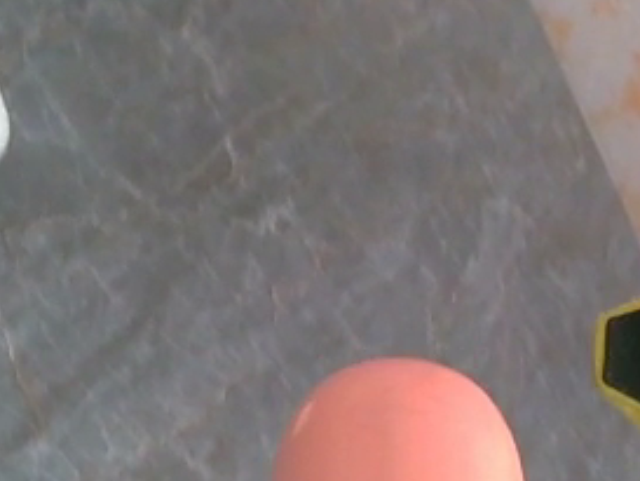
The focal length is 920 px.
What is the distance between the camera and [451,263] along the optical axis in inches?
16.90

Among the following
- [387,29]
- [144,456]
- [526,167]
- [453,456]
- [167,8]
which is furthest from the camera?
[526,167]

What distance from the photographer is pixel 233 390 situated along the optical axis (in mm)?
297

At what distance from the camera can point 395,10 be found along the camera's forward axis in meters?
0.49

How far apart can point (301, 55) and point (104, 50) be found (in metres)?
0.11

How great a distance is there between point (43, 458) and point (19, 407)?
15mm

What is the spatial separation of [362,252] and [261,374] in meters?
0.09

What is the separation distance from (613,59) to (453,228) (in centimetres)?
30.7

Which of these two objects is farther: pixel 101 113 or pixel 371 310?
pixel 371 310

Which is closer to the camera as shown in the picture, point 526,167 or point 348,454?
point 348,454

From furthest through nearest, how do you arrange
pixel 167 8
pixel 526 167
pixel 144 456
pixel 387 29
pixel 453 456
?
pixel 526 167 → pixel 387 29 → pixel 167 8 → pixel 144 456 → pixel 453 456

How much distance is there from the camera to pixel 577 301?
0.52 metres

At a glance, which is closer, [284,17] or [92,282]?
[92,282]

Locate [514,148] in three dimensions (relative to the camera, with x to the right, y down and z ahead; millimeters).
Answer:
(111, -51, 530)

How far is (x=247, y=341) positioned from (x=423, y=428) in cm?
24.7

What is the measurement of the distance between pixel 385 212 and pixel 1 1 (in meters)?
0.17

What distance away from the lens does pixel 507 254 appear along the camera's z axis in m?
0.47

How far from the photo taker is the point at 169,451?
0.883ft

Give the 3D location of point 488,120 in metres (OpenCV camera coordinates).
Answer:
(0.095, -0.066, 0.522)

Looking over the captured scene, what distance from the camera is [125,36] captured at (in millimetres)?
332

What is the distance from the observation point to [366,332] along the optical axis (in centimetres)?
36.2

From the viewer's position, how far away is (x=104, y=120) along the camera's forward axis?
1.008 feet

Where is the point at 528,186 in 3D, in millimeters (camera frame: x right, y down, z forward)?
(119, -30, 525)
